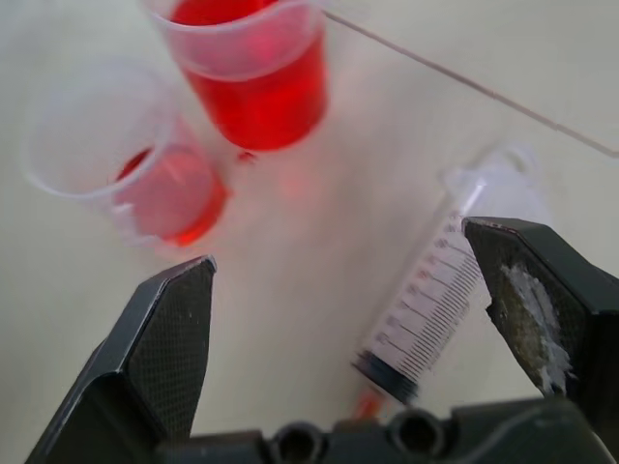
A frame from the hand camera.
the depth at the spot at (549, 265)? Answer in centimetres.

The spot at (549, 265) sits about 6.6 cm away.

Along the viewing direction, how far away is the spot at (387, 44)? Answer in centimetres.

It's 25.7 cm away.

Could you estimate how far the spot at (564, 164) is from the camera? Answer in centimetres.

The camera is 21.8 cm from the spot at (564, 164).

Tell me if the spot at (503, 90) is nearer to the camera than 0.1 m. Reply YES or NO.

NO

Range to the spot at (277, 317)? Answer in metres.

It's roughly 0.198 m from the lens.

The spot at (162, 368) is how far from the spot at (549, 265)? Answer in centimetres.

About 7.1 cm.

